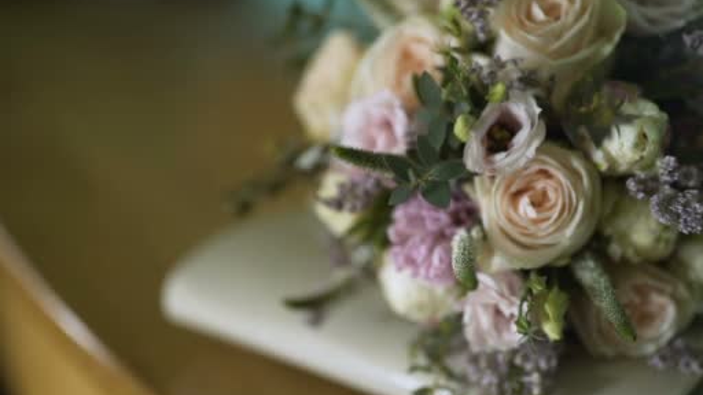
Please verify whether the lens is less than 100 centimetres from the cream rose near (559, 22).
=> Yep
If I'm looking through this camera, how far away is the pink carnation near (429, 236)? Tell me briefly.
=> Close to 61.8 centimetres.
From this vantage point, how far off is the greenery sprig near (602, 292)? Tell me briefly.
=> About 57.4 centimetres from the camera.
